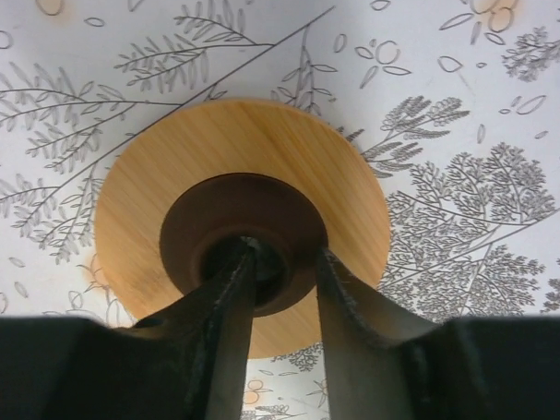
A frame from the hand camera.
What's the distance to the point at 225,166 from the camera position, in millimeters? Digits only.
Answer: 133
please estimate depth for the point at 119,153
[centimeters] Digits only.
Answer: 14.3
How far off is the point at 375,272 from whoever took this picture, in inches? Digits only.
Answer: 6.1
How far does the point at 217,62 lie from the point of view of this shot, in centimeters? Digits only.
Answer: 13.0
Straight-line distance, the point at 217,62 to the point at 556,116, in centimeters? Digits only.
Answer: 13.6
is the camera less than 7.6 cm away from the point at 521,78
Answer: No
